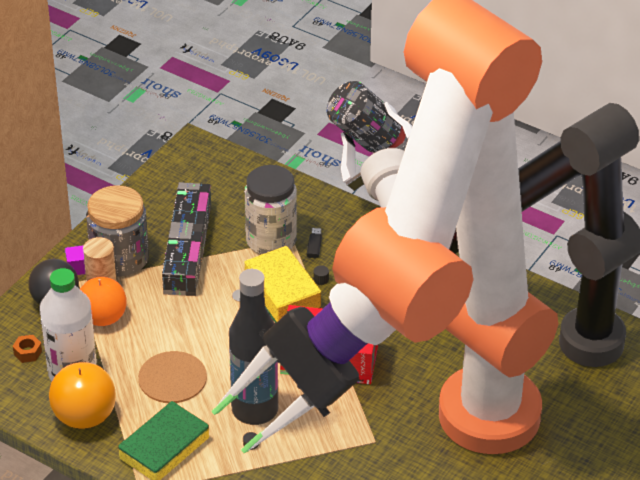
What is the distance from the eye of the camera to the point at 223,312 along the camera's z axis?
107.68 inches

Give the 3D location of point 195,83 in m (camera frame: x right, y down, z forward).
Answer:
(-0.250, -0.314, 4.127)

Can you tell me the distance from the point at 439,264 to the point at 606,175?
0.509m

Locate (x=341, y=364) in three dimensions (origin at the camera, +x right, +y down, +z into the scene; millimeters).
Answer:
(22, 130, 2138)

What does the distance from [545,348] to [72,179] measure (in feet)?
5.337

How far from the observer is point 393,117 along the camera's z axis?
283.1 centimetres

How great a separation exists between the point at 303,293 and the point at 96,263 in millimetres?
275

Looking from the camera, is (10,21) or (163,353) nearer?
(163,353)

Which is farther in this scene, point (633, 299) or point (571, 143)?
point (633, 299)

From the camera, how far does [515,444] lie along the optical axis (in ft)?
8.377

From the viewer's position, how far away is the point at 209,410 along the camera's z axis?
260.8 centimetres

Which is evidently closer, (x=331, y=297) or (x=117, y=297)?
(x=331, y=297)

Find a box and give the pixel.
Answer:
(186, 239)

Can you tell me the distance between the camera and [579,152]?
8.098 feet

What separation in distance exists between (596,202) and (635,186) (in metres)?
1.425

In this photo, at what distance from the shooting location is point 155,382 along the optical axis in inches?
103.82

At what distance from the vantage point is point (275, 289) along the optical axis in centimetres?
271.3

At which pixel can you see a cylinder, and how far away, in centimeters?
(99,259), 270.1 centimeters

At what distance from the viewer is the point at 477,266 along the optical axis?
2354mm
